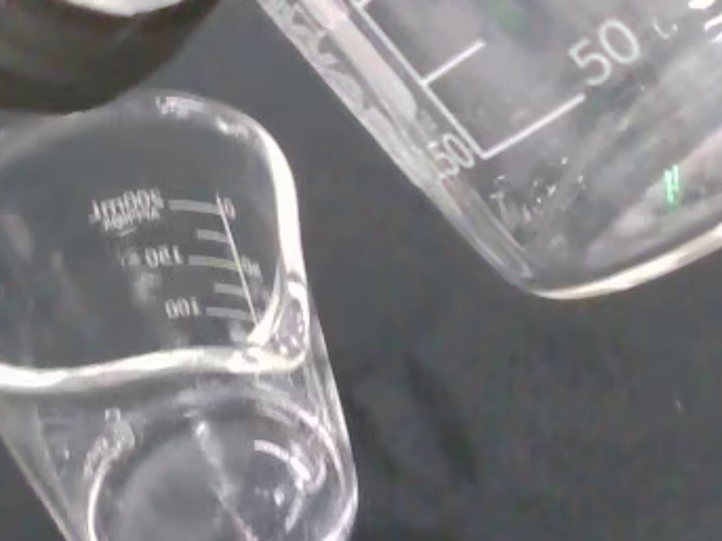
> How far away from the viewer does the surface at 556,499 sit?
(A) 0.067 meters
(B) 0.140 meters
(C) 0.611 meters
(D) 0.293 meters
D
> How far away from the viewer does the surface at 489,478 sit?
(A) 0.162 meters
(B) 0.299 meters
B
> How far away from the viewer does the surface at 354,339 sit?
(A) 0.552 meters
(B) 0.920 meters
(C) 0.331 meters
C
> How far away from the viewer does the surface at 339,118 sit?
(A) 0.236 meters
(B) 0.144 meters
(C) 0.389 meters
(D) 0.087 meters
C
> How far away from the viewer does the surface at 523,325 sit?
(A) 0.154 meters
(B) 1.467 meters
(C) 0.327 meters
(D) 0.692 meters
C
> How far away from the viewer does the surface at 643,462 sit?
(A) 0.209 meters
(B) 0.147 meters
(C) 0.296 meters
C
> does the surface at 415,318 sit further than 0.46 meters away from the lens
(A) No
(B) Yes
A
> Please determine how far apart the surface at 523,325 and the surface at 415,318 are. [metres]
0.028 meters
